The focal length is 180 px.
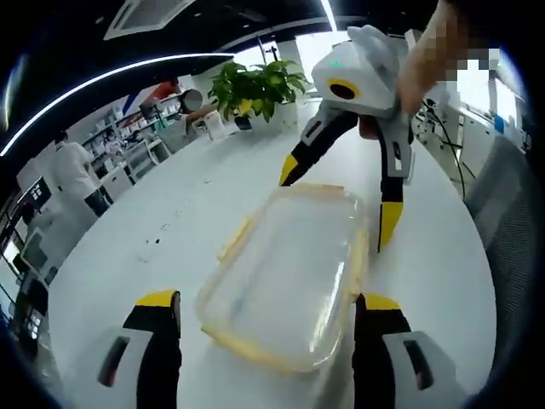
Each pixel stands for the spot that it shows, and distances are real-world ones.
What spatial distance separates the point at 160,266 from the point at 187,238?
7.3 centimetres

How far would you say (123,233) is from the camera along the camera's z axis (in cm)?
37.7

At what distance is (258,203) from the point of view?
1.086 ft

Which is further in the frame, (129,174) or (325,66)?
(129,174)

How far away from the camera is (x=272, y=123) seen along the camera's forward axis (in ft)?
2.049

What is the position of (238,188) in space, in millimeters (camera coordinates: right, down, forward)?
(-70, -48, 390)

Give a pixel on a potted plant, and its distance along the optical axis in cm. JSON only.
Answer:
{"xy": [254, 83], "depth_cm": 50.6}

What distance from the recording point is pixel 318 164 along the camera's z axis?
39.9 cm

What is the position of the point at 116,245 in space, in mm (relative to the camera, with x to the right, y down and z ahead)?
(-405, 93, 340)

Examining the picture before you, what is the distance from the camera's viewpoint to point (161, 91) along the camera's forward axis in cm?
378.1

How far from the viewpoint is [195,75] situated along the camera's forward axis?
14.523 ft

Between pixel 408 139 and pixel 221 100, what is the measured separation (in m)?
0.639

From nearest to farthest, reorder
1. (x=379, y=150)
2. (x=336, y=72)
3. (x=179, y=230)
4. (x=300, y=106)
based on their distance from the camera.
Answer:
(x=336, y=72), (x=179, y=230), (x=379, y=150), (x=300, y=106)

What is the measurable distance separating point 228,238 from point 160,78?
19.815ft

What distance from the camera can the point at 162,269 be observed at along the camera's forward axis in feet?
0.822

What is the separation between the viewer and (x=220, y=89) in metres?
0.526

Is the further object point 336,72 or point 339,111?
point 339,111

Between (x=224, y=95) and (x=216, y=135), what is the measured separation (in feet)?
1.015
